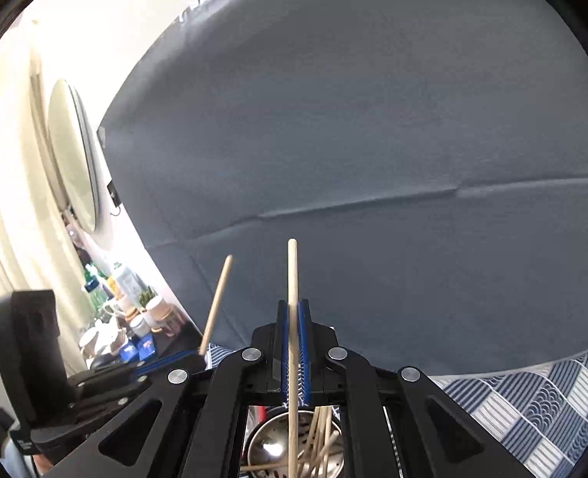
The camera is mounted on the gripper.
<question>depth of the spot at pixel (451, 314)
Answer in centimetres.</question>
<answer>23</answer>
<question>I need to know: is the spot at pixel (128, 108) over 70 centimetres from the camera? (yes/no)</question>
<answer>no</answer>
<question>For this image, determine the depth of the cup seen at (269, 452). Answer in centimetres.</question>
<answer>18</answer>
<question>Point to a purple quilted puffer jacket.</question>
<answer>no purple quilted puffer jacket visible</answer>
